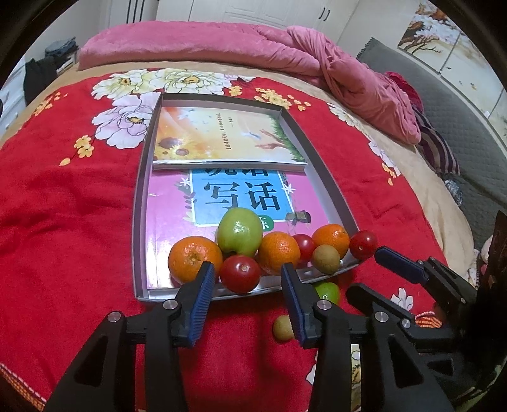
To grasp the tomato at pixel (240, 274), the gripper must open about 2.7 cm.
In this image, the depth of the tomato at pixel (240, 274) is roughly 12.4 cm.
